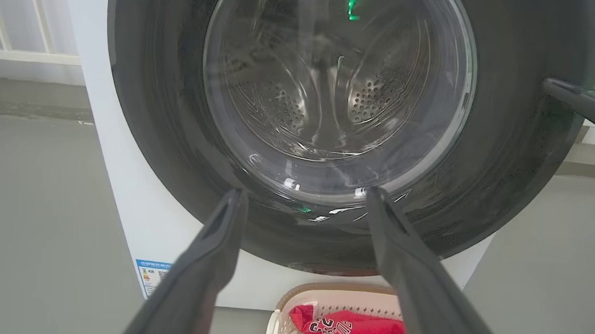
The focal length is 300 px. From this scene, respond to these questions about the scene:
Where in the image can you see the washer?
(94, 88)

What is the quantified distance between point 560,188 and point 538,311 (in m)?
0.695

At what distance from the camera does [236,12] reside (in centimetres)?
32.0

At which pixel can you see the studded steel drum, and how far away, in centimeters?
[336, 93], 38.6 centimeters

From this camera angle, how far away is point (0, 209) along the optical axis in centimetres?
77.2

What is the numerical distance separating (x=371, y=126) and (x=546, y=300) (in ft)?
2.122

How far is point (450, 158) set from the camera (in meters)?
0.362

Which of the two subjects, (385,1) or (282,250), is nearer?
(385,1)

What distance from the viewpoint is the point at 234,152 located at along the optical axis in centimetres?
40.9

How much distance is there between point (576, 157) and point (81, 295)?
5.711 feet

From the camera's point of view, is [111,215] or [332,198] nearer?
[332,198]

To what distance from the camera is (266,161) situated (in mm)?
424

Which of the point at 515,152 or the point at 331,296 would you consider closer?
the point at 515,152

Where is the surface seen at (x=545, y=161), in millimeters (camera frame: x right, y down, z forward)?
(255, -5, 296)

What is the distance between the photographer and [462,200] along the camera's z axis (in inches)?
14.35

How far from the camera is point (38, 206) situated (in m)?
0.793

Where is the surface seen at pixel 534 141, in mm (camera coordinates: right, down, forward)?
(248, -26, 301)

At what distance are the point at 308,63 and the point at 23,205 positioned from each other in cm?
88.4

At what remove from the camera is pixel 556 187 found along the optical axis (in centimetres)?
109.3
